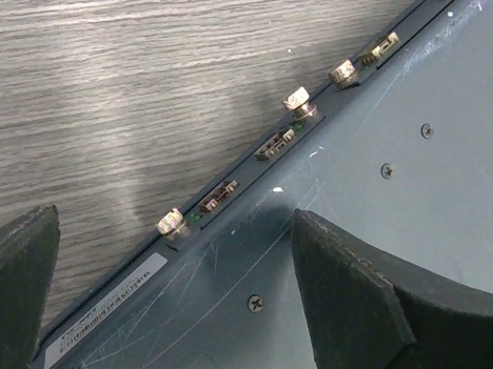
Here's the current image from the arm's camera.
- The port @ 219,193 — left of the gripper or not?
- no
